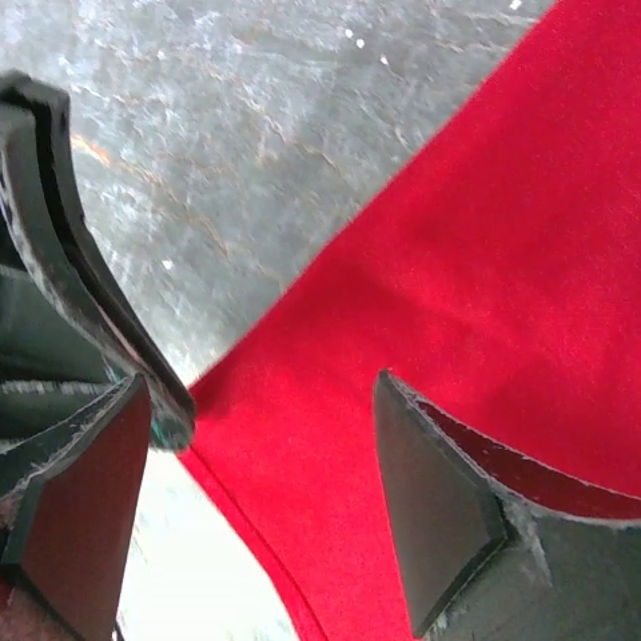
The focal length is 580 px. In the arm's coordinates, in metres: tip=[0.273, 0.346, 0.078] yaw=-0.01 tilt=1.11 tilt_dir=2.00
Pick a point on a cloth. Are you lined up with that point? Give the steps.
Cloth: at (578, 274)
Where the gripper would land if it went straight down: (384, 379)
Gap right in the image: about 0.063 m
Gap up in the image: about 0.032 m
Image right, in the arm's axes = (cos(yaw), sin(yaw)) = (cos(-0.01), sin(-0.01)) = (1.000, -0.010)
Image up, in the arm's axes = (-sin(yaw), cos(yaw)) = (0.010, 1.000)
Move = gap right * image right + gap up * image up = 0.063 * (1.000, -0.010) + 0.032 * (0.010, 1.000) = (0.063, 0.031) m
New position = tip + move = (0.273, 0.346) + (0.063, 0.031) = (0.336, 0.377) m
Length of the move = sqrt(0.063^2 + 0.031^2) = 0.070 m
Lined up (within 0.02 m)? 0.070 >= 0.02, so no
